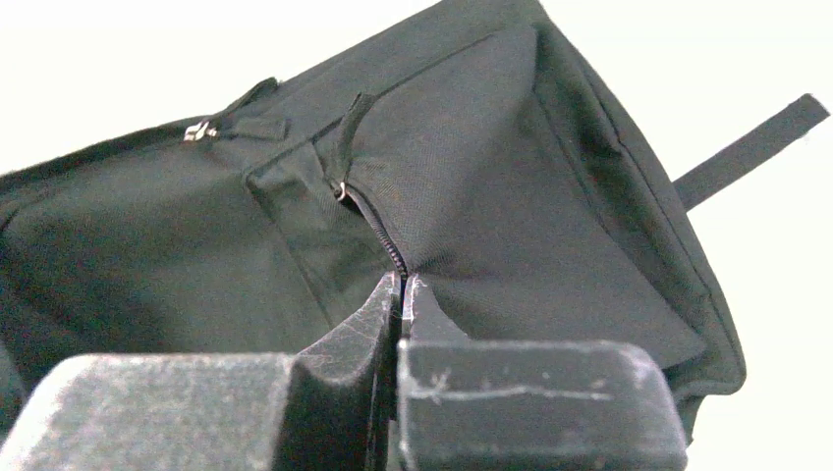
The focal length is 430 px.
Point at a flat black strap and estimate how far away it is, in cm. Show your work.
Position in the image: (751, 147)
Endpoints: (741, 137), (760, 165)
Size in the image = √((760 - 741)² + (165 - 137)²) = 34 px
Physical size ≈ 2.6 cm
Depth = focal length × physical size / size in the image = 430 × 2.6 / 34 = 32.9 cm
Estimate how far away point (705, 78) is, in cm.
34.7
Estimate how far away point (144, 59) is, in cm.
42.7
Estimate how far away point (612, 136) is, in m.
0.280
